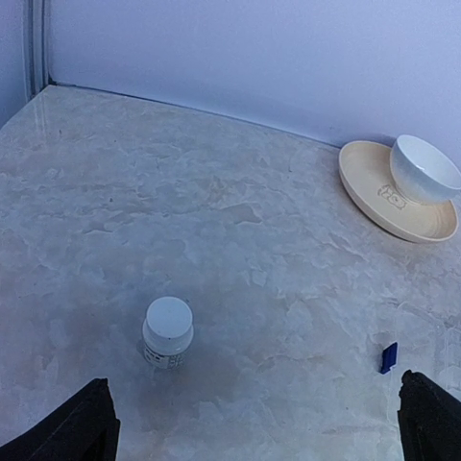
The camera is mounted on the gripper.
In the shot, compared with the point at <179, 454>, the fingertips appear higher.
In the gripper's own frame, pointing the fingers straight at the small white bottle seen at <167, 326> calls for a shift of 0.051 m to the left and 0.048 m down.
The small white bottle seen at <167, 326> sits 0.111 m from the gripper's fingertips.
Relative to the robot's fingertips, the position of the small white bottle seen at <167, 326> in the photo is higher.
